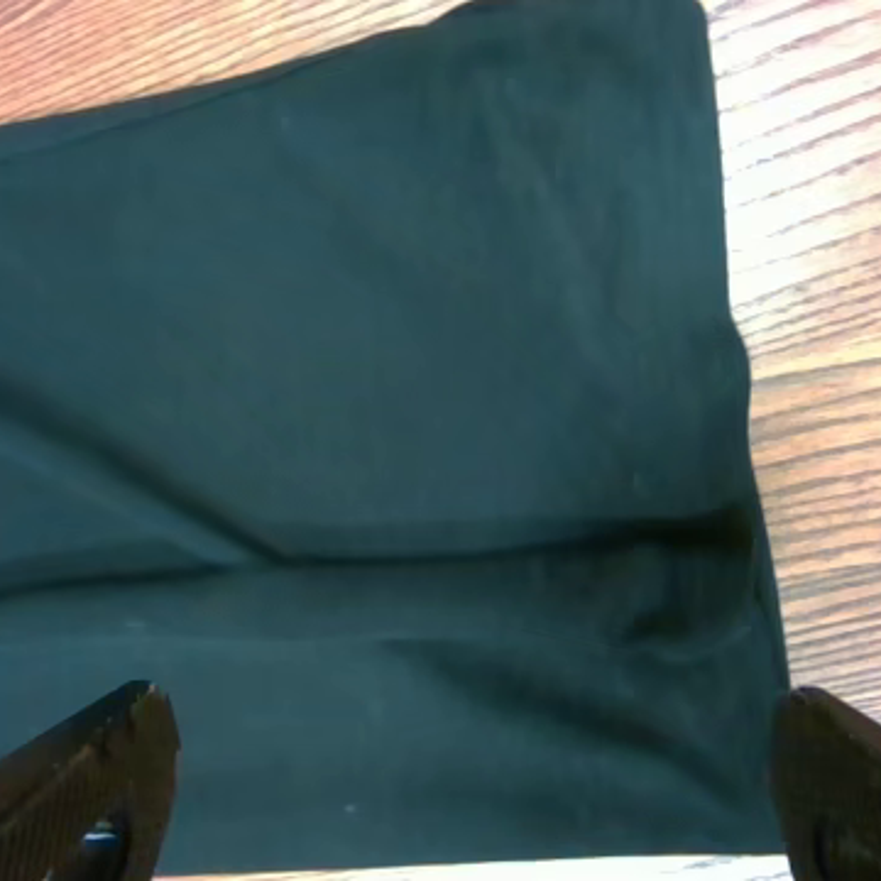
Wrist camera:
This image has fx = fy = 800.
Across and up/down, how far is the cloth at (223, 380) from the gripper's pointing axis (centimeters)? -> The gripper should go 9.5 cm to the left and 3.4 cm down.
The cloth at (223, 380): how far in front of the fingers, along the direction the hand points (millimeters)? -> The cloth at (223, 380) is 210 mm ahead.
